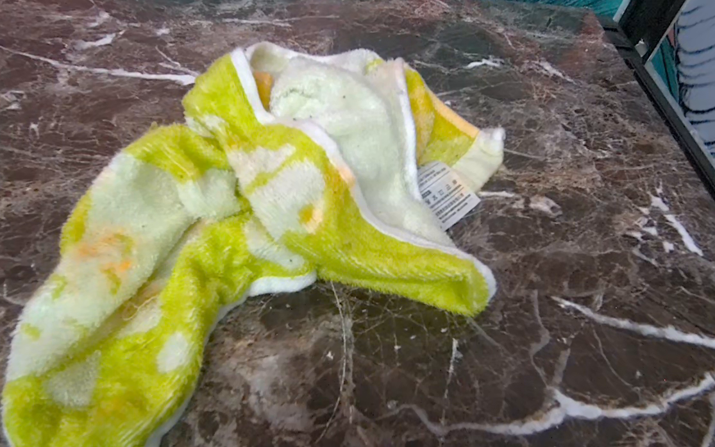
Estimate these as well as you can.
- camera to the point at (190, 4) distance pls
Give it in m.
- 0.321 m or so.
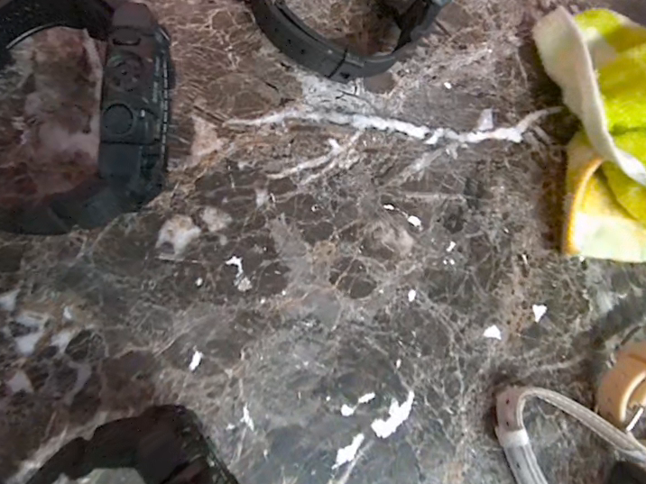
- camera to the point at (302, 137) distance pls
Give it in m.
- 0.241 m or so.
